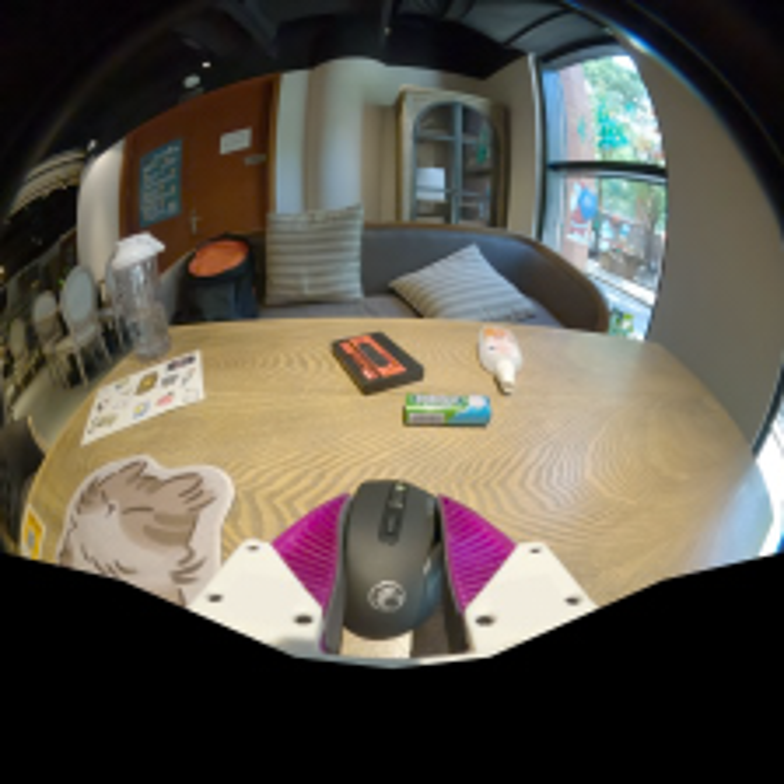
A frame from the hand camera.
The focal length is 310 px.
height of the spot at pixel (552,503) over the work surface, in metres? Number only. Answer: 0.000
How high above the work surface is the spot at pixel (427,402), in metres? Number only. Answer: 0.018
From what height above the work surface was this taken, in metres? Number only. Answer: 0.203
